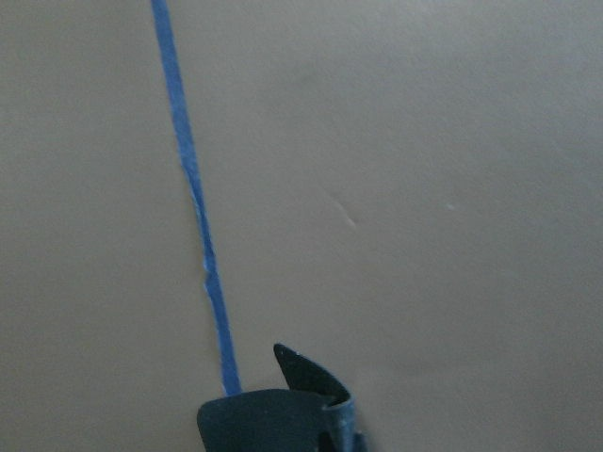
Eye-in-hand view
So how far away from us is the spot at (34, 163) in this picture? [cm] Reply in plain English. The distance from the camera to the spot at (34, 163) is 26.0 centimetres.
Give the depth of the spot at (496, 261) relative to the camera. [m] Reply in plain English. In this image, the depth of the spot at (496, 261) is roughly 0.191 metres.
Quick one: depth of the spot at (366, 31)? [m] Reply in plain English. From where the picture was taken, the spot at (366, 31) is about 0.206 metres away.
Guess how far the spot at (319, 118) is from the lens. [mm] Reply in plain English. Along the camera's viewing axis, the spot at (319, 118) is 213 millimetres out.
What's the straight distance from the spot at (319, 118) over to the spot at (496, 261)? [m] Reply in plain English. The estimated distance from the spot at (496, 261) to the spot at (319, 118) is 0.105 metres.
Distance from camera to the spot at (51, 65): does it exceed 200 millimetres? yes
